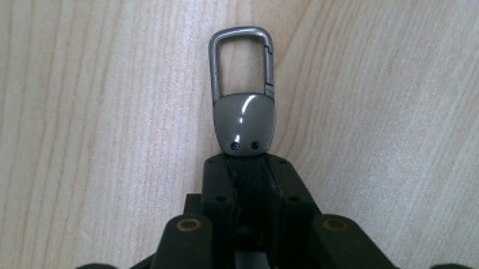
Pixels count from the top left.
1. I'd like to know the width of the grey metal carabiner clip near (244, 111). Roughly is fine.
20 mm.
2. What's the camera's distance to the grey metal carabiner clip near (244, 111)? Roughly is fine.
83 mm.
